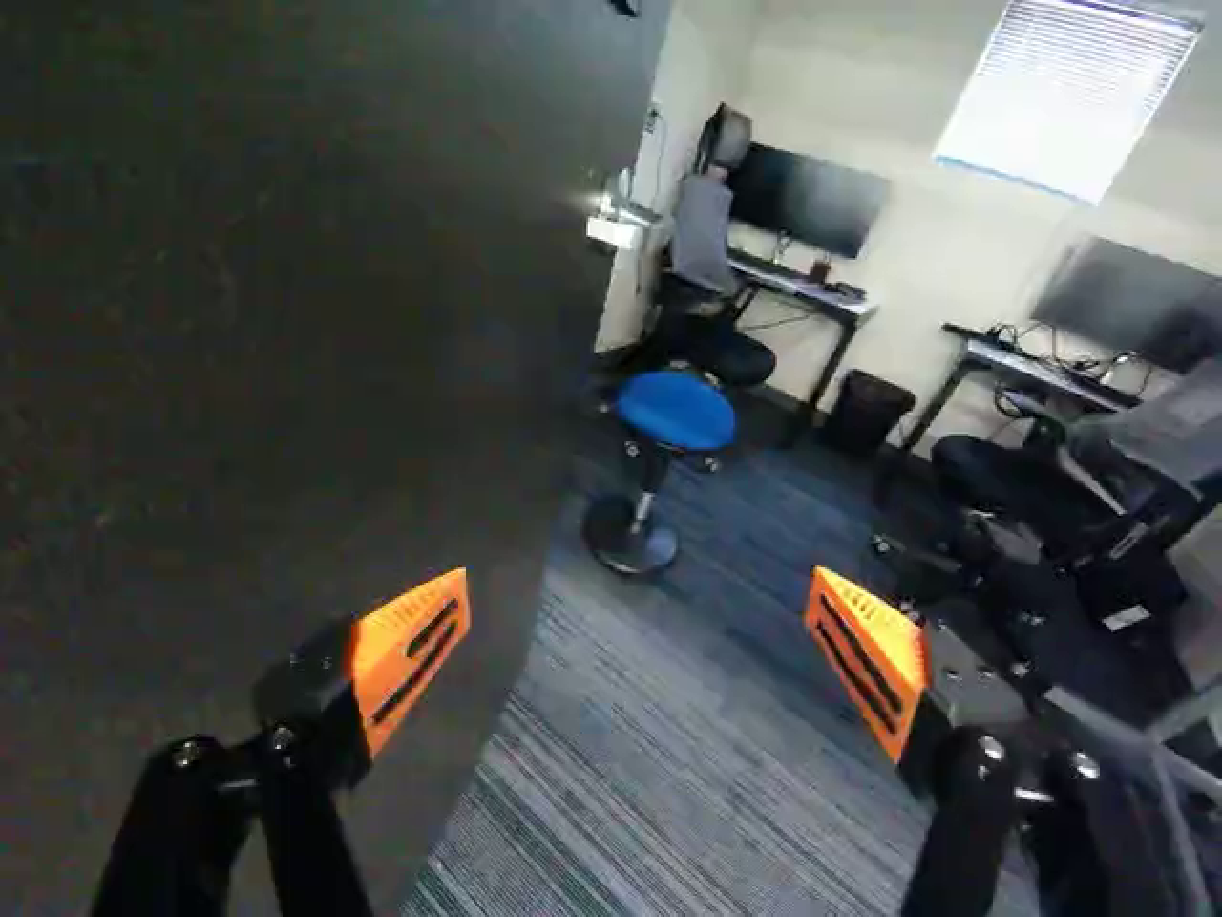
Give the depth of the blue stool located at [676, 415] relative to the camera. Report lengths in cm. 117.0 cm
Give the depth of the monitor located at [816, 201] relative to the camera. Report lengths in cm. 234.4 cm
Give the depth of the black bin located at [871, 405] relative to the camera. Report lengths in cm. 240.1 cm
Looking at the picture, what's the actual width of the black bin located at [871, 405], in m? 0.305 m
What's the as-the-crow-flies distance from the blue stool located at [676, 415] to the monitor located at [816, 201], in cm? 192.6 cm
